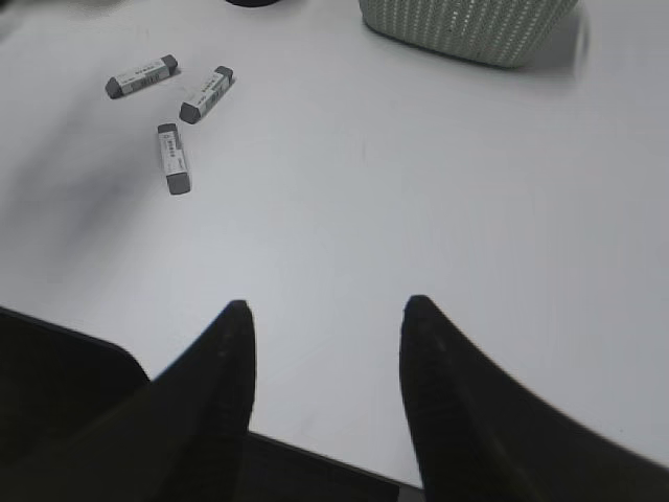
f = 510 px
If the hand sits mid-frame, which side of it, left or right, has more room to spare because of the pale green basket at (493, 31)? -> Left.
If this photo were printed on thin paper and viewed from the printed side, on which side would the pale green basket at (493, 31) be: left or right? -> Right.
